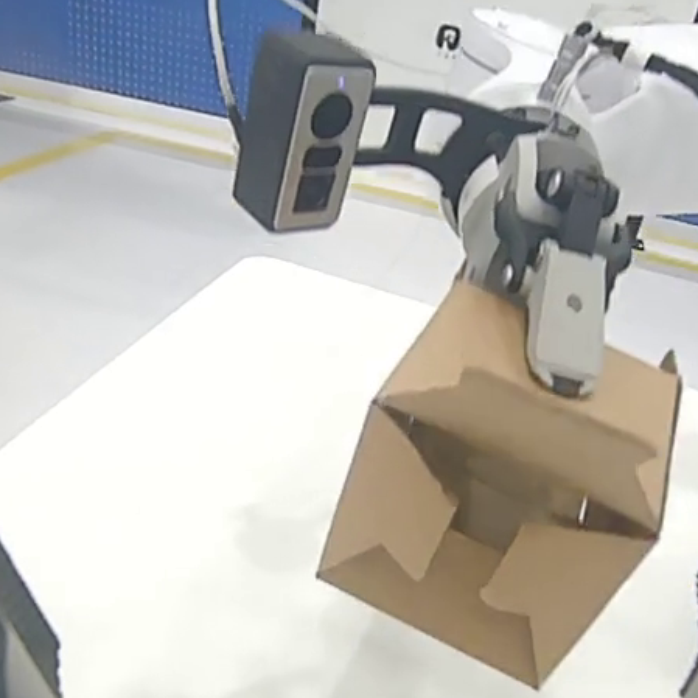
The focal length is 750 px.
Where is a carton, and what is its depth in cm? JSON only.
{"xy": [507, 504], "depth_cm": 20.1}
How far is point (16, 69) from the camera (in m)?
3.35
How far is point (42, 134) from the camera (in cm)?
309.8
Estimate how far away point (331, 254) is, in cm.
247.9
